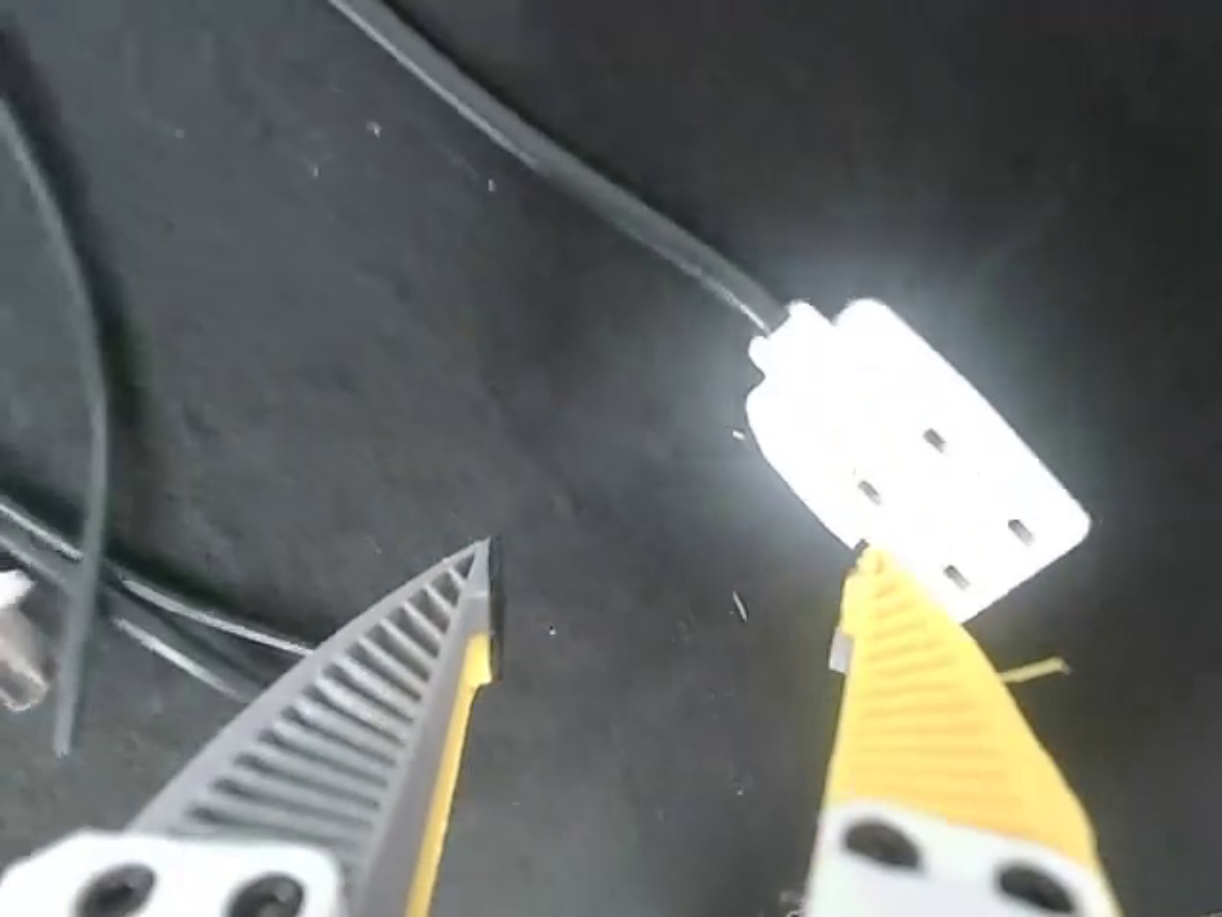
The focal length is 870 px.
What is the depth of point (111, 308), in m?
0.130
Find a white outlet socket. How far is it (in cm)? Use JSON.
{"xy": [917, 459], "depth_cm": 14.2}
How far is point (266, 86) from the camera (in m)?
0.118
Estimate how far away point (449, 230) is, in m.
0.128
